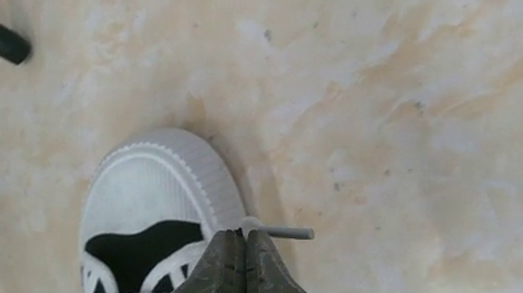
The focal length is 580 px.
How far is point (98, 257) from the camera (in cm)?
28.5
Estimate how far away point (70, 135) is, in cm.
35.2
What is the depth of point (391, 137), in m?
0.260
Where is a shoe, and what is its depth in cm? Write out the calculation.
Location: (162, 197)
Edges: (82, 280), (214, 151)
Size in pixels = √((214 − 82)² + (280 − 151)²) = 185 px
True size ≈ 9.2 cm
Depth = focal length × true size / size in pixels = 580 × 9.2 / 185 = 28.8 cm
